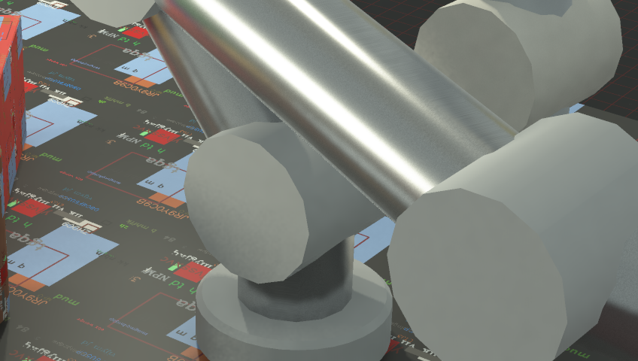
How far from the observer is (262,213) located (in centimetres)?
107.9

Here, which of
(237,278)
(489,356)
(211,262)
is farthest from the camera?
(211,262)

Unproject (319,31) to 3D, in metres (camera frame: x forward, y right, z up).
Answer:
(0.952, 0.000, 0.078)

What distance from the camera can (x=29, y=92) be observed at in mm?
1499

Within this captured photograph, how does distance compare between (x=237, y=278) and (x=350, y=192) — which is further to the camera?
(x=237, y=278)

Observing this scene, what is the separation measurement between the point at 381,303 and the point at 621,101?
1962 mm

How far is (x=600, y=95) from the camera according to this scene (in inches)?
120.63

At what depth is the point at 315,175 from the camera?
3.504 ft

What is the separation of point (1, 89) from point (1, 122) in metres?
0.024

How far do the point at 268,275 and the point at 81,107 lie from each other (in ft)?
1.419

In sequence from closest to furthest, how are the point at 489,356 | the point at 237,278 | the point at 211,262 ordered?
the point at 489,356 → the point at 237,278 → the point at 211,262

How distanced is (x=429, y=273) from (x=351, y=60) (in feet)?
0.474

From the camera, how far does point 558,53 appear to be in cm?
112.7

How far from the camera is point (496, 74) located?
44.35 inches

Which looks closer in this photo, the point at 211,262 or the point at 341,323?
the point at 341,323

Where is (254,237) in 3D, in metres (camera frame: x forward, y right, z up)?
(1.090, -0.039, -0.034)

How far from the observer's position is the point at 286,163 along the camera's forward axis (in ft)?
3.468

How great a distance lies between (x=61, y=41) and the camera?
1.596 meters

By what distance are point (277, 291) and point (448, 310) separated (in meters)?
0.297

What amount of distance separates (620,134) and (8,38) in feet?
1.997

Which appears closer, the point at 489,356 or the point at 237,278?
the point at 489,356

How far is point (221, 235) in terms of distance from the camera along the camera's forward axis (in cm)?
110.7

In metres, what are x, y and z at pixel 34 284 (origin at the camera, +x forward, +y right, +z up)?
(1.227, -0.192, -0.070)
